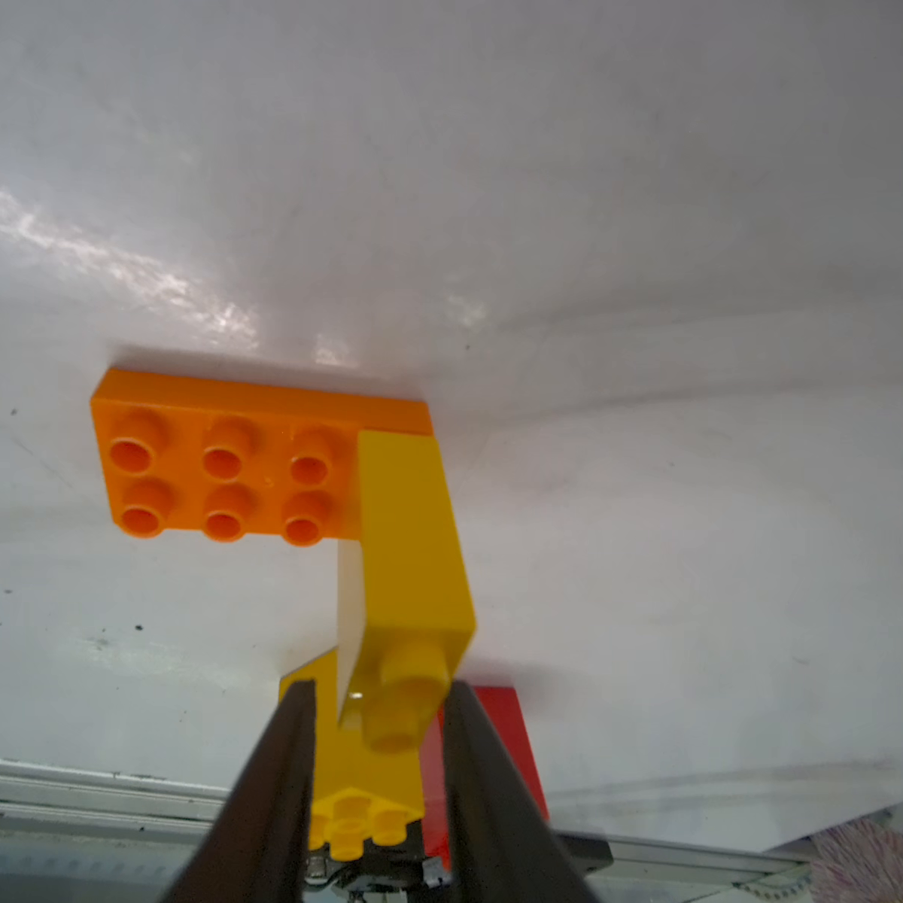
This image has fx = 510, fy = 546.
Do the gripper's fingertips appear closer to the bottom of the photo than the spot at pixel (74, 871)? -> No.
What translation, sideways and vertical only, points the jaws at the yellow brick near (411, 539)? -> 0.2 inches right, 1.5 inches up.
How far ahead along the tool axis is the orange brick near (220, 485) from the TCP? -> 1.0 inches.
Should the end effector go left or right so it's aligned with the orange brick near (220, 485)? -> Left.
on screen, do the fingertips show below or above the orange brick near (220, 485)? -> Below.
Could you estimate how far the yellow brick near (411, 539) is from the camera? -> 3.1 inches.
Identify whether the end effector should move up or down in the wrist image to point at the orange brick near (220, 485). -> Up.
